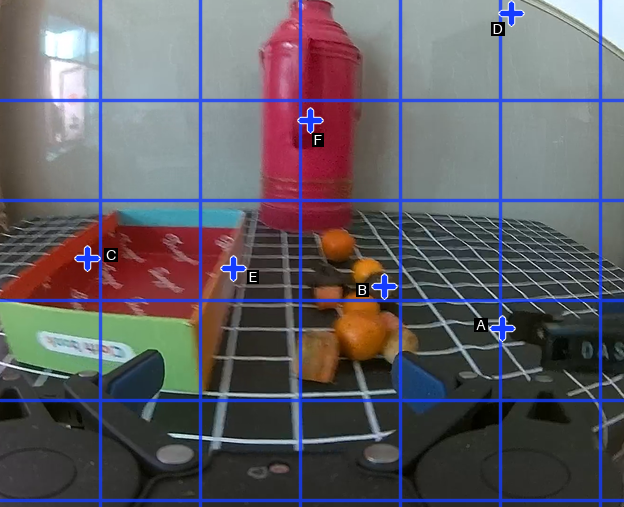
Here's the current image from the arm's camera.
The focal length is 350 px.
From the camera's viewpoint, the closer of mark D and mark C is mark C.
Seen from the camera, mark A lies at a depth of 298 mm.
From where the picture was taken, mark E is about 314 mm away.
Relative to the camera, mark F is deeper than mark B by 130 mm.
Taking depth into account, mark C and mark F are 323 mm apart.
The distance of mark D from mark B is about 727 mm.
